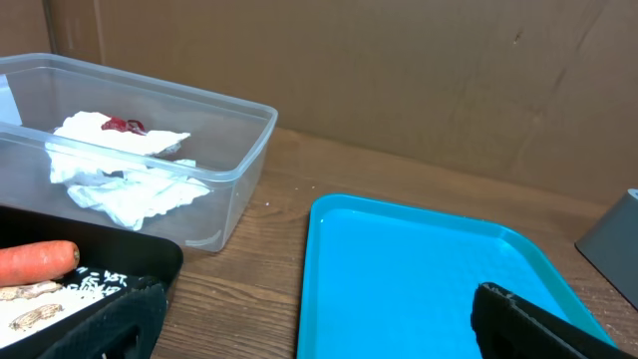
[INFO] the carrot lateral position vs fingertips: left: 0.210 m
[INFO] the carrot forward distance from tips along the gripper's pointing direction: 0.114 m
